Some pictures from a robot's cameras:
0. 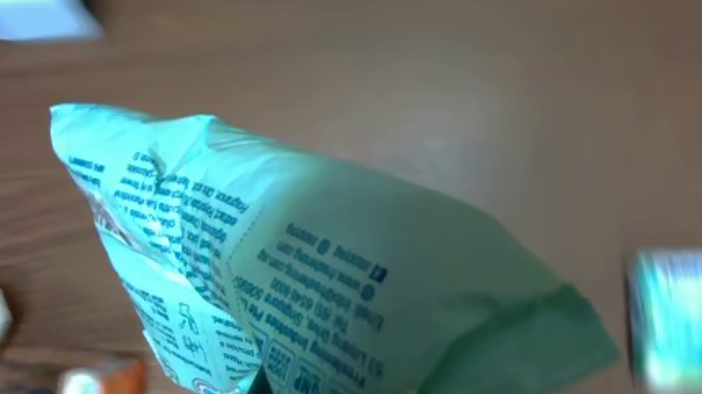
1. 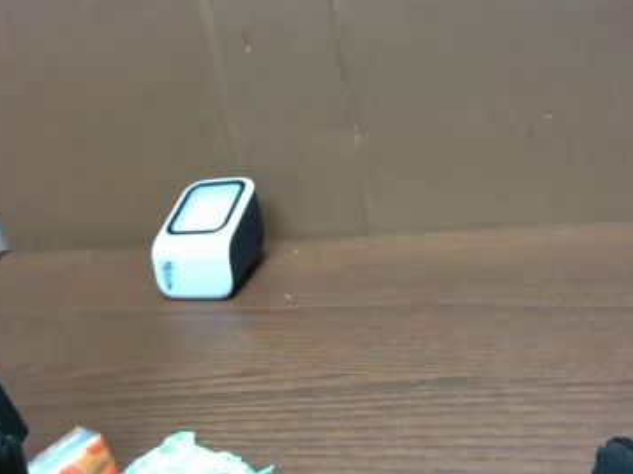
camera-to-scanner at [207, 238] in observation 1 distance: 569 millimeters.
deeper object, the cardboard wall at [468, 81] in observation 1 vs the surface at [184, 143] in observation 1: The surface at [184, 143] in observation 1.
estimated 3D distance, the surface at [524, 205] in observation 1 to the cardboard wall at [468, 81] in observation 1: 142 millimeters.
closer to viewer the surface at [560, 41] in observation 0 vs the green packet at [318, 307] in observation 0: The green packet at [318, 307] in observation 0.
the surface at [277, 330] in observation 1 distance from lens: 501 millimeters.
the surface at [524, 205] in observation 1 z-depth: 600 millimeters.
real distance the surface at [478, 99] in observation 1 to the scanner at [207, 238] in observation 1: 303 millimeters.
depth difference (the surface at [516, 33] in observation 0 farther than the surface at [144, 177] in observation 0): 270 millimeters.
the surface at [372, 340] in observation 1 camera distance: 459 millimeters.
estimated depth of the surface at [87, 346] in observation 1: 538 millimeters.
